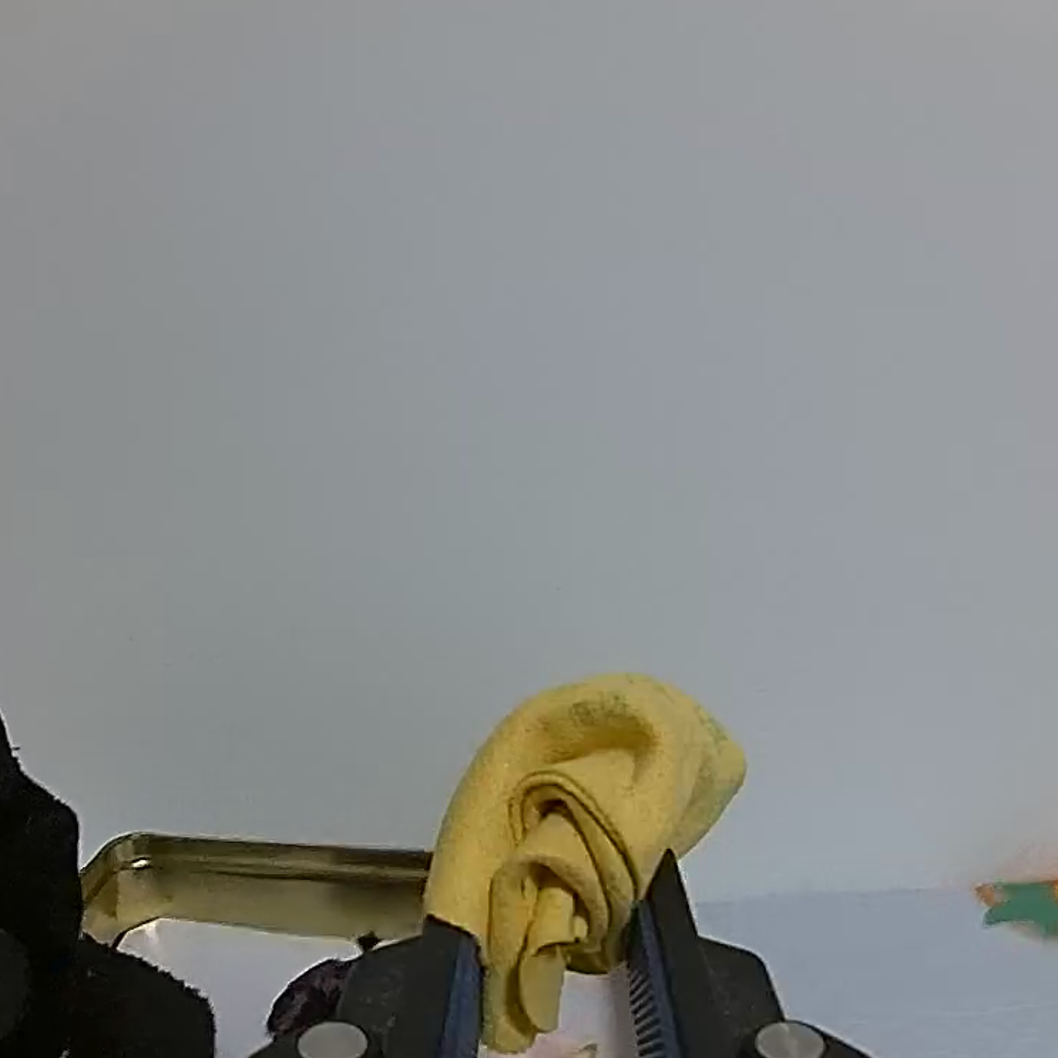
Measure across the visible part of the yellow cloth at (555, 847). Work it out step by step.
True size ≈ 2.8 cm
Opposite edges: (461, 781), (634, 902)
Size in pixels = √((634 − 461)² + (902 − 781)²) = 211 px
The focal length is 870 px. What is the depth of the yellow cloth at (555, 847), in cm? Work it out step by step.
Distance = focal length × true size ÷ size in pixels = 870 × 2.8 ÷ 211 = 11.5 cm
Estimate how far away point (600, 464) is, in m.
0.37
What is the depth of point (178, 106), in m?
0.30
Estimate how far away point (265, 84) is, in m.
0.30
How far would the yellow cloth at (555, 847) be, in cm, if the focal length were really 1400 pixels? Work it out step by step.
Distance = focal length × true size ÷ size in pixels = 1400 × 2.8 ÷ 211 = 18.6 cm
